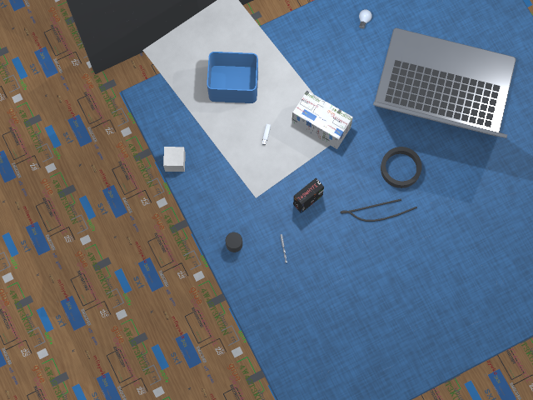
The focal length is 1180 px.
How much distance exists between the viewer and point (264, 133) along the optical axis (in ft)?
9.387

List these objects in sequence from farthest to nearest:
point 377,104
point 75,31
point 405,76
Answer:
point 75,31
point 405,76
point 377,104

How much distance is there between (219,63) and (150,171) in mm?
712

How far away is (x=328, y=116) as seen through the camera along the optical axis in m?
2.803

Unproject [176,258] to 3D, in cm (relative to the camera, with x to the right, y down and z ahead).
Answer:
(-26.4, 17.1, 345.7)

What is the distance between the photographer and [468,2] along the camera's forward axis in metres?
2.965

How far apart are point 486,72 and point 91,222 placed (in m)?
1.266

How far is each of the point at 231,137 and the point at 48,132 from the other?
902 millimetres

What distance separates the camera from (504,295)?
276.1 cm

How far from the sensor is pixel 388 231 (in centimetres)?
280.5

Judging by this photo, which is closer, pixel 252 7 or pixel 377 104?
pixel 377 104

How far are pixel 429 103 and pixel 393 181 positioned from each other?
22.1cm

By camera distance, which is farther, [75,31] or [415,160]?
[75,31]

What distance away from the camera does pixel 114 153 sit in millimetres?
3546

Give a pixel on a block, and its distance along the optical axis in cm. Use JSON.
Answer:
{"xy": [174, 159], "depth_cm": 280.6}

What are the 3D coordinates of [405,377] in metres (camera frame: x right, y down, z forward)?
(0.319, 0.405, 2.710)

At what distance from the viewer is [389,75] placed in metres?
2.900

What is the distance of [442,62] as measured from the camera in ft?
9.542
